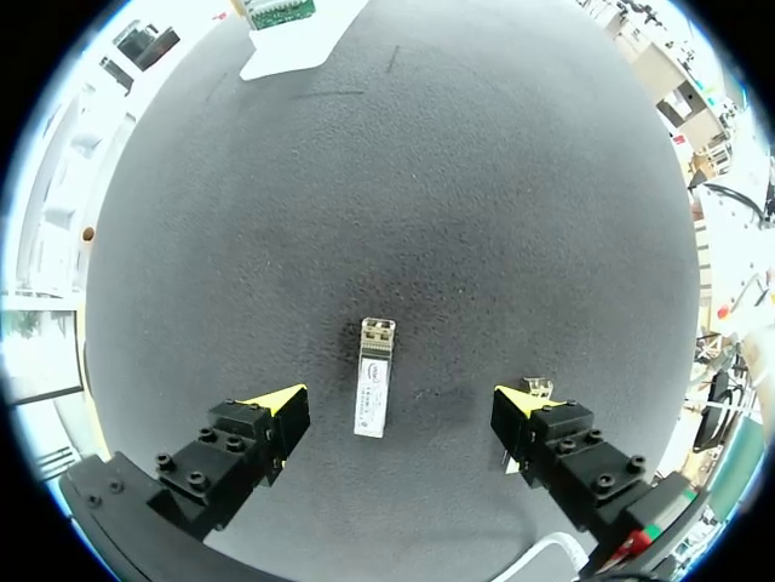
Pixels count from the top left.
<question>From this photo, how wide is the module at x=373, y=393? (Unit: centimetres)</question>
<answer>1.4 cm</answer>
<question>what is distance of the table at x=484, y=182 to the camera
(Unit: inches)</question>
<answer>4.7 in</answer>
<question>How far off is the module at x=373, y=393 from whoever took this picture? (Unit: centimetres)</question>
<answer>10.6 cm</answer>
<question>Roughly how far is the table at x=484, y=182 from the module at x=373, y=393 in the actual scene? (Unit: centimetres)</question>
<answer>11.7 cm</answer>
